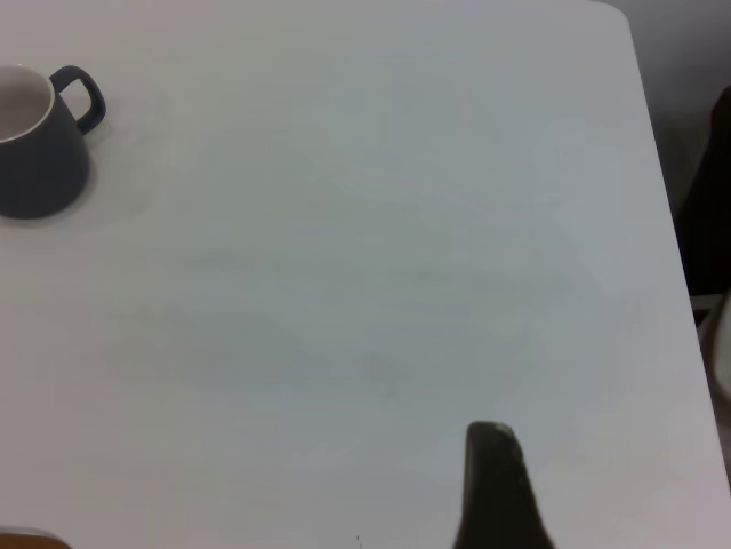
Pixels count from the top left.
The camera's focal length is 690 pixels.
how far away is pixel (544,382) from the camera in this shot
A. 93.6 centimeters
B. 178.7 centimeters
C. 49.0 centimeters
C
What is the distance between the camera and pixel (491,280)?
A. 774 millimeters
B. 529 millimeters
B
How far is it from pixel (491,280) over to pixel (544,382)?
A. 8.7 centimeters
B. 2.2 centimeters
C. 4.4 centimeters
A
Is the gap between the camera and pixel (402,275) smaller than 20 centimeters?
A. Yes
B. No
B
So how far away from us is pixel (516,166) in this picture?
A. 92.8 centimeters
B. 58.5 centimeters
B
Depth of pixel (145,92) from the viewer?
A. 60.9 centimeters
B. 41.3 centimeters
A
